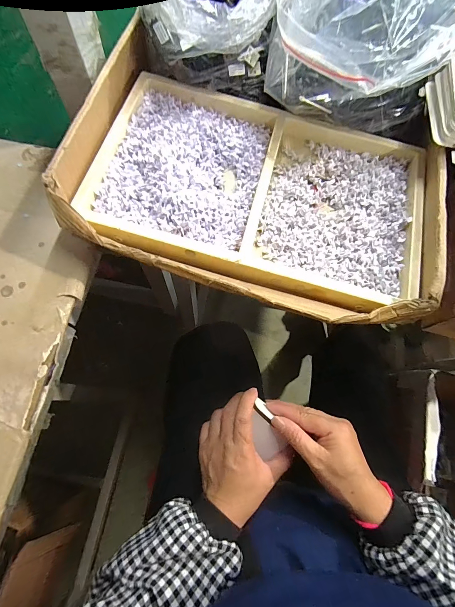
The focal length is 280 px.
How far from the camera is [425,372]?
652 millimetres

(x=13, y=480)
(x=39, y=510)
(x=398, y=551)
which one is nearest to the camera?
(x=13, y=480)

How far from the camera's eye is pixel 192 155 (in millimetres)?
288

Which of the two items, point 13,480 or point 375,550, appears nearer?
point 13,480

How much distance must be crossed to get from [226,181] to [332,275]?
0.148 meters

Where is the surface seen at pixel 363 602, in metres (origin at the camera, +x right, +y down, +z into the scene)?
(0.098, 0.216, 0.199)

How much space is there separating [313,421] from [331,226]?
20.6cm

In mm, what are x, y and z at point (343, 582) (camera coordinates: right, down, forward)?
(92, 223, 221)

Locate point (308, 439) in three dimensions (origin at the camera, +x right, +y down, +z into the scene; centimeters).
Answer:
(8.4, 14.2, 29.2)

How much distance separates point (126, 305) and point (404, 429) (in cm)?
90.8

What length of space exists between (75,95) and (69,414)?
82.1 centimetres

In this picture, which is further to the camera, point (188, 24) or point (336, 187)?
point (336, 187)

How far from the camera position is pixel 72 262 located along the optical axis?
269 millimetres

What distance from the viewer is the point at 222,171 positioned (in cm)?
30.4

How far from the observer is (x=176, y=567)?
25.4 cm

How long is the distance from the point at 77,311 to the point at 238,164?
9.23 inches

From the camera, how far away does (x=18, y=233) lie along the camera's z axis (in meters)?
0.277

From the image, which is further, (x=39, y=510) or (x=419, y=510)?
(x=39, y=510)

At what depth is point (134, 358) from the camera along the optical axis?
100.5cm

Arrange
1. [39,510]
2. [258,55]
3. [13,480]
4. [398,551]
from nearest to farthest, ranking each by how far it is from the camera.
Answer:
[13,480] < [398,551] < [258,55] < [39,510]

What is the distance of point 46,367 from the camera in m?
0.241

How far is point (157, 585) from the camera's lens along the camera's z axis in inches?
9.27

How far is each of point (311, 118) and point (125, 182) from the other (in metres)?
0.209
